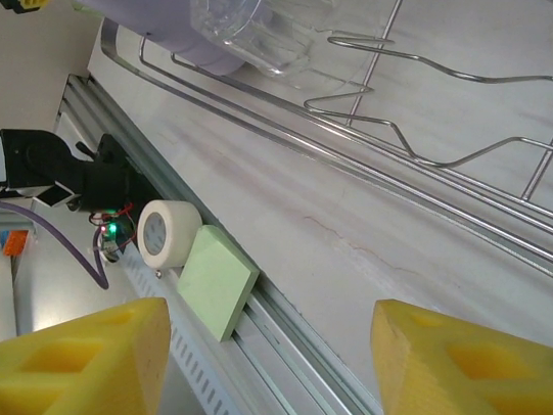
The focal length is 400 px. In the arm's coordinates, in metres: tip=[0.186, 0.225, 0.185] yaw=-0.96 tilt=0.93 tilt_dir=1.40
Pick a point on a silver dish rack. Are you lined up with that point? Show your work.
Silver dish rack: at (540, 235)
Where the gripper would land if lowered straight down: (487, 267)
Error right in the picture: about 0.026 m
Error up in the picture: about 0.017 m
Picture right, in the arm's axes = (cos(yaw), sin(yaw)) = (cos(-0.96), sin(-0.96)) = (0.574, -0.819)
Picture up, in the arm's axes = (-sin(yaw), cos(yaw)) = (0.819, 0.574)
Move = error right * picture right + error up * picture up = 0.026 * (0.574, -0.819) + 0.017 * (0.819, 0.574) = (0.029, -0.012) m
Target = tip + move = (0.186, 0.225) + (0.029, -0.012) = (0.215, 0.213) m
Distance to move = sqrt(0.029^2 + (-0.012)^2) = 0.031 m
Lined up (within 0.02 m)? 0.031 >= 0.02, so no
